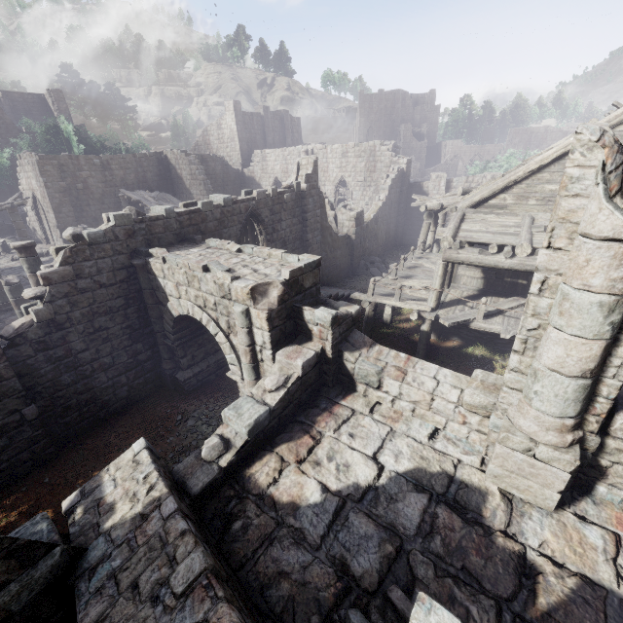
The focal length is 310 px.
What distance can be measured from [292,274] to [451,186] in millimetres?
25796

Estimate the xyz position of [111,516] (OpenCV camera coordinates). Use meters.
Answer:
(-2.81, 2.88, 4.38)

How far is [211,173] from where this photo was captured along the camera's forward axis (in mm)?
33906

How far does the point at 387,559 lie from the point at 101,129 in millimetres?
101353

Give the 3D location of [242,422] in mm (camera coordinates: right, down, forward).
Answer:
(-1317, 2138, 5977)

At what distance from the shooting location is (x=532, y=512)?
5000 mm

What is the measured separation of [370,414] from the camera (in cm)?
703

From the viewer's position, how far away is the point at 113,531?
4152 mm

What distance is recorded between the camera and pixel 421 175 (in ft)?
225

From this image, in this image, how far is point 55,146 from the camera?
33.1 m

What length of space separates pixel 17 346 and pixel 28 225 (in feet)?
91.8

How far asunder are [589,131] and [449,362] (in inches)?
381

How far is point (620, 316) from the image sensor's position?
12.5ft

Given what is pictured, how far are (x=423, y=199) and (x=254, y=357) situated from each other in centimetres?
1467

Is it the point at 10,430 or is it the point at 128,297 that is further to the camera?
the point at 128,297

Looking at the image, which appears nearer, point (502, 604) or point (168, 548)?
point (168, 548)

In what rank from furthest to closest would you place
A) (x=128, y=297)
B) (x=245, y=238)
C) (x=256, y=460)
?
(x=245, y=238), (x=128, y=297), (x=256, y=460)

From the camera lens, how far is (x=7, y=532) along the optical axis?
22.5 feet

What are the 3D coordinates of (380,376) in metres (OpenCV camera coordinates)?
(1.55, 1.46, 7.02)

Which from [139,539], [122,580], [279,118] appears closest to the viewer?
[122,580]

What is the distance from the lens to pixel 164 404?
34.8 feet

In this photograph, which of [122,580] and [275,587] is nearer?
[122,580]

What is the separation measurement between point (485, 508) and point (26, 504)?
32.9 feet
